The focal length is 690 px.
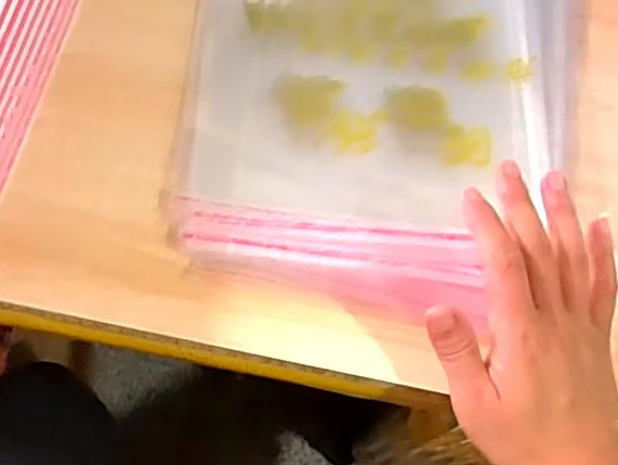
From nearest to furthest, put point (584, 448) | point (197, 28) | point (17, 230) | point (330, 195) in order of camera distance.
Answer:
point (584, 448), point (17, 230), point (330, 195), point (197, 28)

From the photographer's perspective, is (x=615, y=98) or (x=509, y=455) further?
(x=615, y=98)

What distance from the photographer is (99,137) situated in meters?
0.449

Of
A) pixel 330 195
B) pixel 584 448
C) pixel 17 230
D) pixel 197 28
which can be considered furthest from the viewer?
pixel 197 28

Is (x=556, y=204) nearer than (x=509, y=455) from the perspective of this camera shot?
No

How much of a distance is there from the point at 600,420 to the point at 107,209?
303mm

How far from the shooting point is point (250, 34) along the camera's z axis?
50.2 centimetres

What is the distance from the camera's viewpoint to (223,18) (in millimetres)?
503

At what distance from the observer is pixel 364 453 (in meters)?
0.917

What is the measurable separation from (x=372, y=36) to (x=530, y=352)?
0.837 ft

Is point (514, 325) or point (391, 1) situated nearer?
point (514, 325)

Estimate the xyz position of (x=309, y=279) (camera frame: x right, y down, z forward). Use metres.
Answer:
(-0.001, 0.029, 0.422)

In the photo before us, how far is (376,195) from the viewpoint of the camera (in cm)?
45.7

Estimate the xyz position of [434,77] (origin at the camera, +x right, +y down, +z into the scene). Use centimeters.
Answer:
(8.3, -10.4, 50.4)

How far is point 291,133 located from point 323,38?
82 mm

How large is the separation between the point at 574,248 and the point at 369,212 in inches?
4.73

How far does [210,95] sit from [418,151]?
0.142m

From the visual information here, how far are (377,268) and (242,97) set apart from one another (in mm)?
149

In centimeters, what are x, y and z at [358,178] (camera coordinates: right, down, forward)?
(3.0, -3.4, 46.1)

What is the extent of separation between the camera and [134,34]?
0.496 m

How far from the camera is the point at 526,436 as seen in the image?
0.363 meters

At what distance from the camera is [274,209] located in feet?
1.438

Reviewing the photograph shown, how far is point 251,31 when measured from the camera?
503 millimetres
